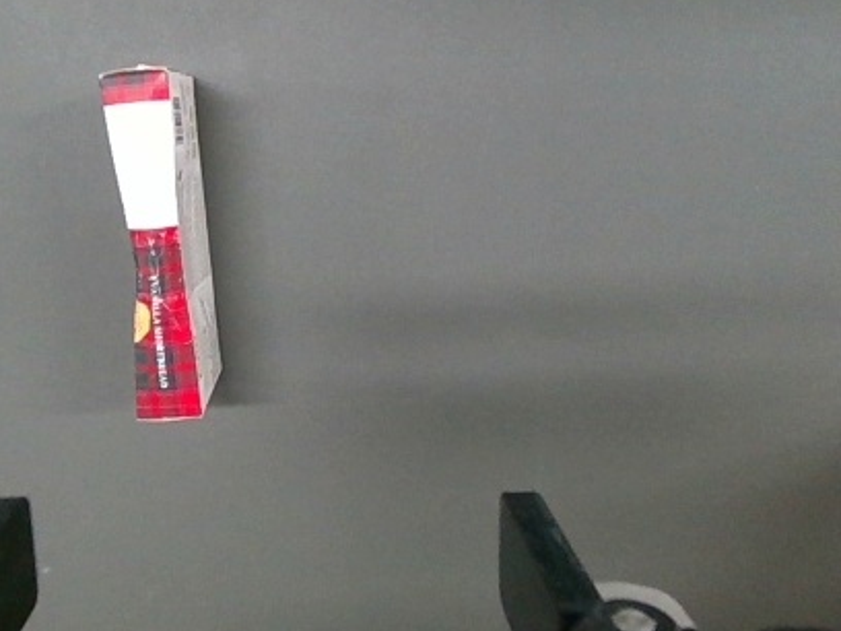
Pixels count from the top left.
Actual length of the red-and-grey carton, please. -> 217 millimetres
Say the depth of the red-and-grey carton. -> 469 millimetres
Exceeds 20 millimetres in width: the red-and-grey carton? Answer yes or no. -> yes
